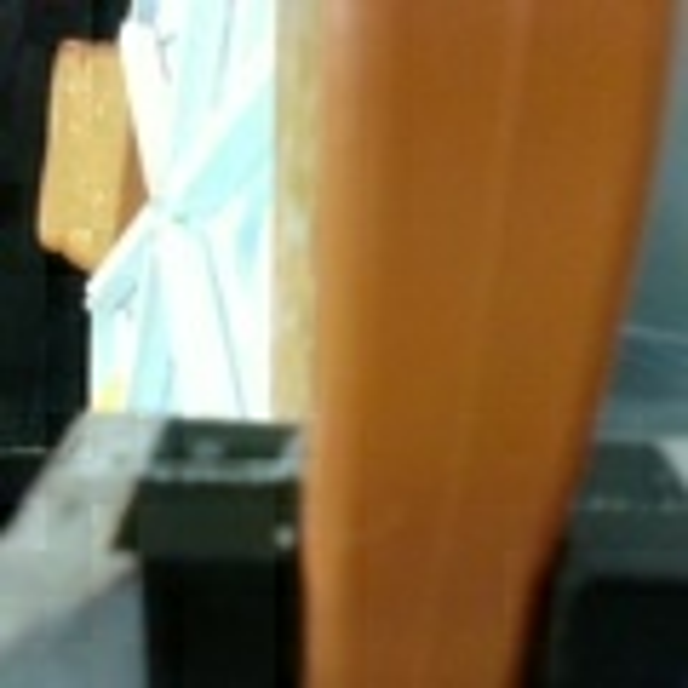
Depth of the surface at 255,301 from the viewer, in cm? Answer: 20.5 cm
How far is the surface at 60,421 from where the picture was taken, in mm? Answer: 687 mm
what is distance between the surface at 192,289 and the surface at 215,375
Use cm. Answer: 2.7 cm
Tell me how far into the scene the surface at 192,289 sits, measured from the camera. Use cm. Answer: 20.6 cm
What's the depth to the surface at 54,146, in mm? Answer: 346 mm
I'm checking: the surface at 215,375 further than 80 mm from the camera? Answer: yes
